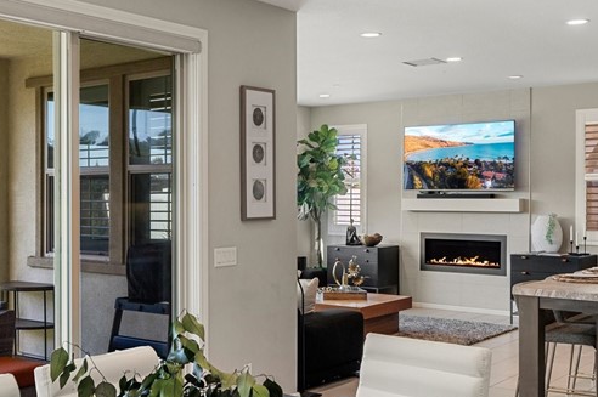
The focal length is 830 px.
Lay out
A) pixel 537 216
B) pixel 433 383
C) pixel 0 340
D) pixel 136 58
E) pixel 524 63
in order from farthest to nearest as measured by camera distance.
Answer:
pixel 537 216, pixel 524 63, pixel 136 58, pixel 0 340, pixel 433 383

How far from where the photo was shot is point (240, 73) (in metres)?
5.10

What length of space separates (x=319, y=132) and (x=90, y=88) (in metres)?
4.56

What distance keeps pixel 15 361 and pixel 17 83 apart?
1.36m

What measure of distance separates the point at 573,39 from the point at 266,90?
9.37 feet

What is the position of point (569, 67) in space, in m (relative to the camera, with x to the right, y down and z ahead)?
(2.56, -1.24, 8.30)

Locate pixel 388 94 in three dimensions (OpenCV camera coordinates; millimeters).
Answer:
(1047, -1241, 10132)

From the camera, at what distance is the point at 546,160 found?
967cm

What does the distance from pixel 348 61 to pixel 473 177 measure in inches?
120

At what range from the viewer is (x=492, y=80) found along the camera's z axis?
9137 millimetres

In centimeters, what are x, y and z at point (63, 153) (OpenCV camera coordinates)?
(-120, -23, 414)

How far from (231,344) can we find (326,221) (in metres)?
6.35

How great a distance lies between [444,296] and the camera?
10.3 meters

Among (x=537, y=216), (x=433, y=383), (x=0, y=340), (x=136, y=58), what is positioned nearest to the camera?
(x=433, y=383)

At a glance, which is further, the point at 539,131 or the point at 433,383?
the point at 539,131

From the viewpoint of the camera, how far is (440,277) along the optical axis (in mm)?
10377

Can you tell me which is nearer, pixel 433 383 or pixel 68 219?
pixel 433 383

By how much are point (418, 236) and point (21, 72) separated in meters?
7.25

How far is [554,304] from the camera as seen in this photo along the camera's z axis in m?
4.69

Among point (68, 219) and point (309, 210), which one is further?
point (309, 210)

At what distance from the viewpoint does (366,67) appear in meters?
8.04

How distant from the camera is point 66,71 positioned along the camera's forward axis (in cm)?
413

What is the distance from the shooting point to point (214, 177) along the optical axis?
16.0ft
